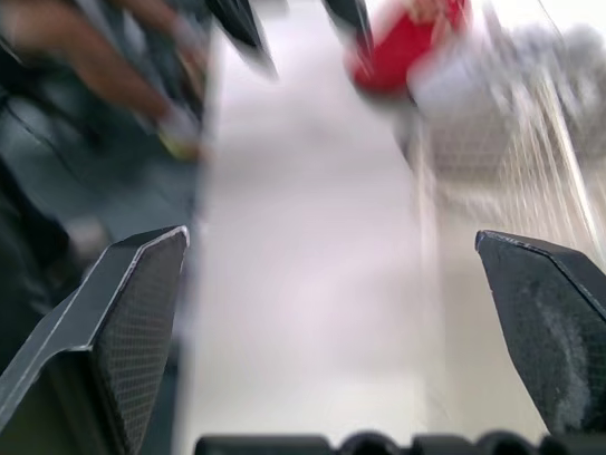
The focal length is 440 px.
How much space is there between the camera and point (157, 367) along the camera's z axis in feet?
0.27

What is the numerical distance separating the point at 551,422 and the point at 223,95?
0.44m

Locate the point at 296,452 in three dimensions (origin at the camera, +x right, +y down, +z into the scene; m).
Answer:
(-0.001, 0.022, 0.043)

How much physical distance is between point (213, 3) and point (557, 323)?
253mm

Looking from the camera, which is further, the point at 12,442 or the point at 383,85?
the point at 383,85

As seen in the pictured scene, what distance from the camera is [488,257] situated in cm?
10.0

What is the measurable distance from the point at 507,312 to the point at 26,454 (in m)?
0.09

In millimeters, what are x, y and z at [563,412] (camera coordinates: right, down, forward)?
(42, 30, 71)

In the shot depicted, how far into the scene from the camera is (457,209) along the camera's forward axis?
34.6 centimetres

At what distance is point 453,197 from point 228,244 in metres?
0.19

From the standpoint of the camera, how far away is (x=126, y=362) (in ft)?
0.22

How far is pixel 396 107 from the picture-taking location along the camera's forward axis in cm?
42.1

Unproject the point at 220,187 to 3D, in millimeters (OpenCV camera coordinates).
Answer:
(-76, -37, 398)

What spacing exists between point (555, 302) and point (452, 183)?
29.4cm

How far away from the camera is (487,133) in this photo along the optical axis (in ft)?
1.03

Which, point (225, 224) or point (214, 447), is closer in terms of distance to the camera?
point (214, 447)

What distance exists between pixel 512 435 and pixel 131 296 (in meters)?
0.06

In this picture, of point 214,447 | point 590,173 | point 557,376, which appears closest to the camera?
point 214,447

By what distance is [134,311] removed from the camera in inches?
2.80

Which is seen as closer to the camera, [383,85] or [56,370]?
[56,370]

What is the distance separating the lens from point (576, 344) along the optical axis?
68 mm

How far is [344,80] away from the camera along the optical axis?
0.45 metres

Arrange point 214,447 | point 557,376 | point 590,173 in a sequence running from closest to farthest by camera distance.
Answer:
point 214,447, point 557,376, point 590,173
